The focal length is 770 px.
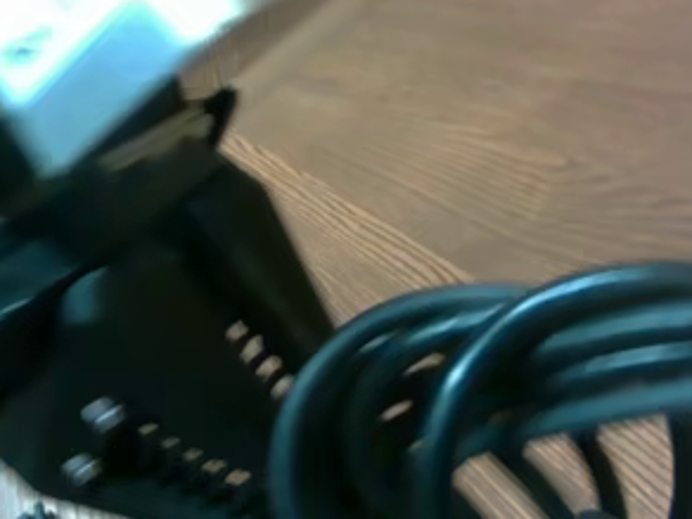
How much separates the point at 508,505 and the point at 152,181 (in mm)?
357

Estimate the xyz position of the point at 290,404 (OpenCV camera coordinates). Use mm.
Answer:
(-10, 24, 131)

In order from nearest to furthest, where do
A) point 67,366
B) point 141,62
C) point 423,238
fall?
point 141,62, point 67,366, point 423,238

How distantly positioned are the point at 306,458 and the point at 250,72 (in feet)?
3.105

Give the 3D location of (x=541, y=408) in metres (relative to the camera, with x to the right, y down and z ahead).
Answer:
(0.021, 0.017, 0.092)

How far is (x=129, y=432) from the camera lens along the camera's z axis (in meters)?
0.138

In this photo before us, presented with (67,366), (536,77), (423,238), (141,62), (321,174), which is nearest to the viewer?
(141,62)

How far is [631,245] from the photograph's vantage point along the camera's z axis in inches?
21.16

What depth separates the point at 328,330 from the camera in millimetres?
148

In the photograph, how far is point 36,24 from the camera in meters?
0.086

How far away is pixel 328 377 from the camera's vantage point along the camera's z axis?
13.0 centimetres

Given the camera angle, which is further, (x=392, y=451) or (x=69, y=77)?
(x=392, y=451)

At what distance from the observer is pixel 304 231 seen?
0.724 metres

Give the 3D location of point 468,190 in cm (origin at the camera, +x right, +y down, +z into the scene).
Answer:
(9.6, -5.6, 65.7)

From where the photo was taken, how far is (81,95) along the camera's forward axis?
3.48 inches

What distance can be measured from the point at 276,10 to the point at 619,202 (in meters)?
0.524

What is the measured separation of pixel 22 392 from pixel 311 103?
0.814 meters

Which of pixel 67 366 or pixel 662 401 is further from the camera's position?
pixel 67 366

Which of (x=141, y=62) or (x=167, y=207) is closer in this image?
(x=141, y=62)

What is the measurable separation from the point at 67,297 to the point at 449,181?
22.96 inches

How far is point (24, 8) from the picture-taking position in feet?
0.283

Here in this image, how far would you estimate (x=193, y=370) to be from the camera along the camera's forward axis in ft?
0.410

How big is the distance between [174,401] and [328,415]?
0.026 metres
